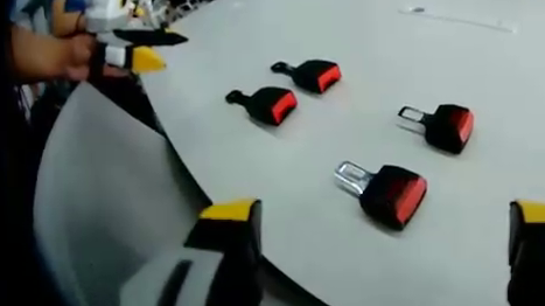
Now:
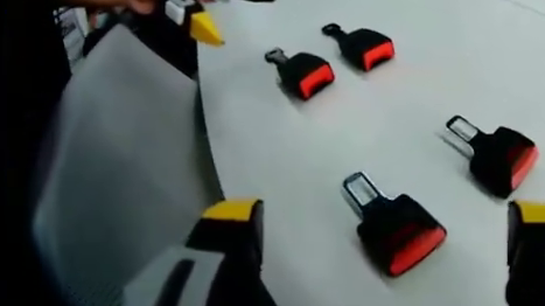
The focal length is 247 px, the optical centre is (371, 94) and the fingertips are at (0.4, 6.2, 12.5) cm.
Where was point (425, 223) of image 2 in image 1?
[410, 177]
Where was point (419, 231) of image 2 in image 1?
[409, 184]
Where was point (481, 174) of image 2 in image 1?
[435, 142]
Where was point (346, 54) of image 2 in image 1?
[299, 83]
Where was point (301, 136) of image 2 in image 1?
[281, 152]
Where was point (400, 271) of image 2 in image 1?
[405, 219]
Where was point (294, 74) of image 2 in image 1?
[263, 105]
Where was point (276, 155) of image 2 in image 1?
[265, 172]
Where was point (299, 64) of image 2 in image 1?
[264, 97]
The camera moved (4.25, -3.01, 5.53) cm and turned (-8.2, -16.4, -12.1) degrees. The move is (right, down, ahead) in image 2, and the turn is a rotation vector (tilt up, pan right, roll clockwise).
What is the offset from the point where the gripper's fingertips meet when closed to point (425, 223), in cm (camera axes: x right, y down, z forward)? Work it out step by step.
Same point in image 1: (410, 177)
Lens distortion: too large to triangulate
Depth by eye ≈ 14.3 cm
Right of the camera ≈ 3.5 cm
Down from the camera ≈ 8.4 cm
From the fingertips = (right, down, depth) − fingertips = (3.5, 8.4, 14.3) − (0.4, 6.2, 12.5) = (3.1, 2.2, 1.8) cm
Between the fingers? no
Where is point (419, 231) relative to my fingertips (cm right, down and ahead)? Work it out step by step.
Same point in image 1: (409, 184)
Lens distortion: too large to triangulate
Depth by eye ≈ 14.0 cm
Right of the camera ≈ 3.1 cm
Down from the camera ≈ 8.9 cm
From the fingertips = (right, down, depth) − fingertips = (3.1, 8.9, 14.0) − (0.4, 6.2, 12.5) = (2.7, 2.7, 1.5) cm
Between the fingers? no
